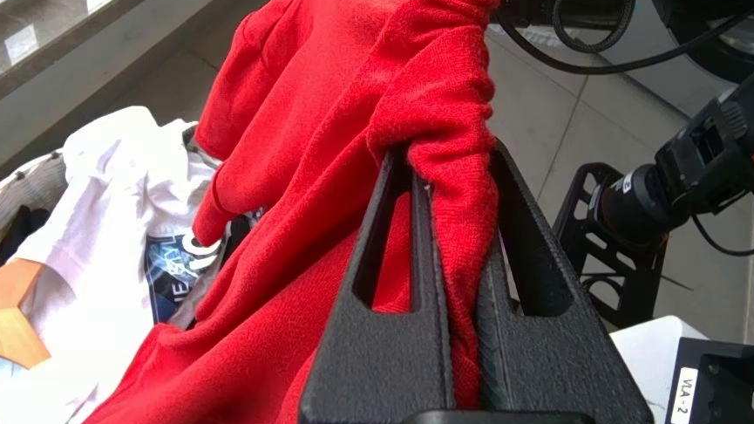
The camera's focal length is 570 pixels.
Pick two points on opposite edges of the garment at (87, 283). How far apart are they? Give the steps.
True size ≈ 15.3 cm
Endpoints: (15, 254), (151, 309)
Size in pixels = sqrt((151 - 15)^2 + (309 - 254)^2) = 147 px
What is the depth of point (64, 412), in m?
0.541
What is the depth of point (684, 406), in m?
0.358
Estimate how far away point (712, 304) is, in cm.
138.8
